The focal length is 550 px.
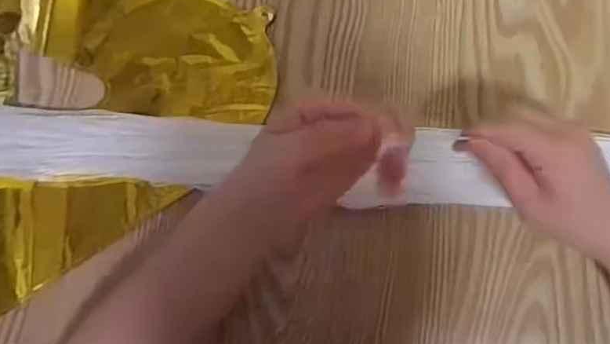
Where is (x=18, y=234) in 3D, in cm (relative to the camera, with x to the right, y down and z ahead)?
(-19.5, 4.2, 44.6)

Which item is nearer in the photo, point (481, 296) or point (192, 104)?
point (481, 296)

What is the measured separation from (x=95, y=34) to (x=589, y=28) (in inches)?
15.07

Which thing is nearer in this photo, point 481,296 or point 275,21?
point 481,296

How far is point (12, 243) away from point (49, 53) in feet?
0.465

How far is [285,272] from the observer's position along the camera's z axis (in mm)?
413

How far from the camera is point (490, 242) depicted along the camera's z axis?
0.390 meters

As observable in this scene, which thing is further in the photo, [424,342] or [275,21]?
[275,21]

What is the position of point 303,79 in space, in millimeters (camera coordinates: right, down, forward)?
(1, -71, 429)

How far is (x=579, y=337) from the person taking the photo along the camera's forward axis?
1.216 feet

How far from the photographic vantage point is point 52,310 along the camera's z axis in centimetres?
44.2

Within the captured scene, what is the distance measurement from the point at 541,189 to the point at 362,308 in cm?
16.4

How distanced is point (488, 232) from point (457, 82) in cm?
11.5

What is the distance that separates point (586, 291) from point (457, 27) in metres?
0.220

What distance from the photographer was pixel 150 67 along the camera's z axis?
1.467 feet

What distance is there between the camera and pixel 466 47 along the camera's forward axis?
1.345ft

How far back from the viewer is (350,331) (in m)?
0.405

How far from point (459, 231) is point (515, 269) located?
0.161ft

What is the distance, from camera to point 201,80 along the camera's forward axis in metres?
0.441

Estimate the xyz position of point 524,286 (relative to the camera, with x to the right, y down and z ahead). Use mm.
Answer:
(158, 83, 383)

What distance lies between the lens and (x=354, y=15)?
432 millimetres
